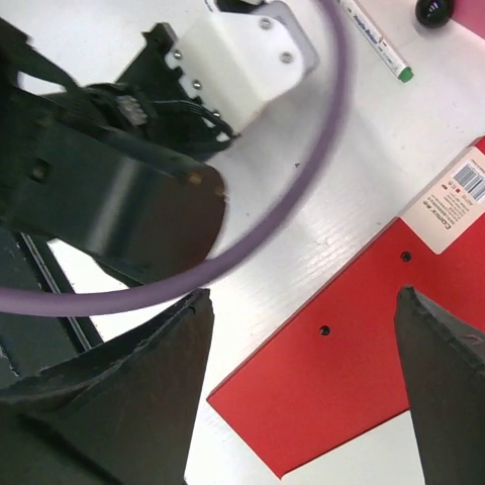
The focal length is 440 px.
Input: How far does the marker at 390,58 sit to either side of the jaws?
Output: Something like 71 mm to the right.
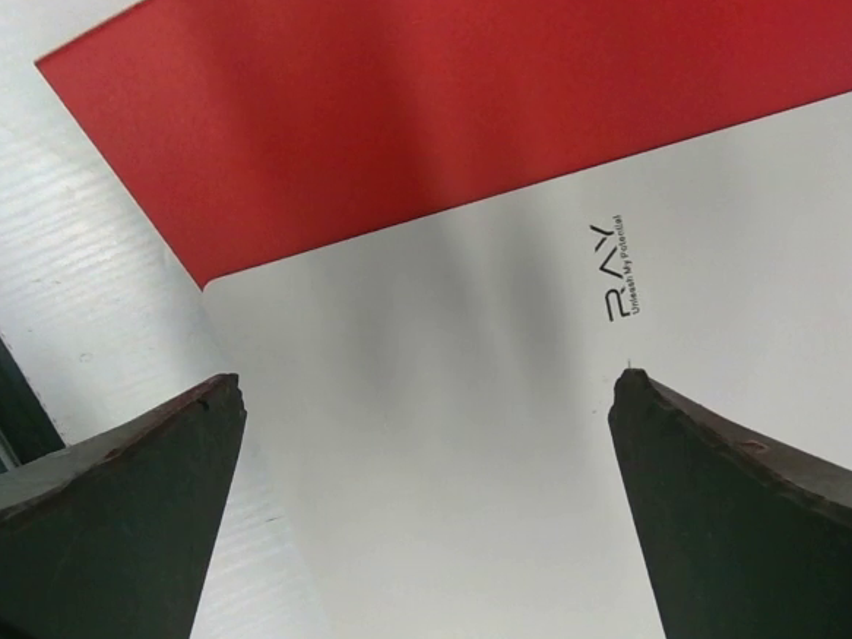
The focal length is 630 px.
Input: How far does the red cover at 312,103 sit to either side of the jaws?
Output: Something like 39 mm to the left.
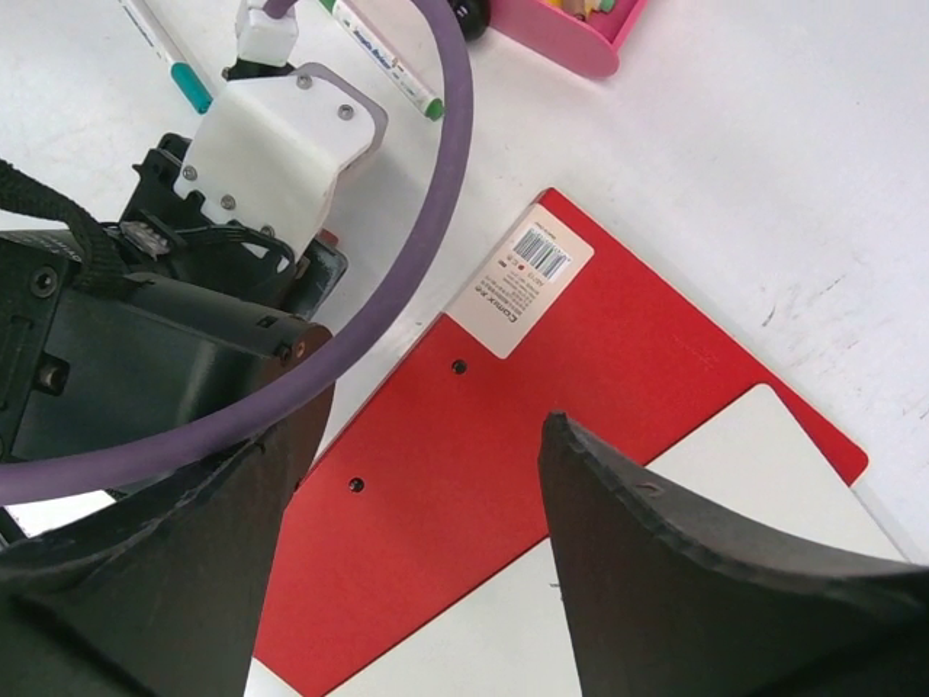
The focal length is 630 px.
Input: How far does the marker at 156,35 sit to either side of the jaws?
Output: Something like 157 mm to the left.
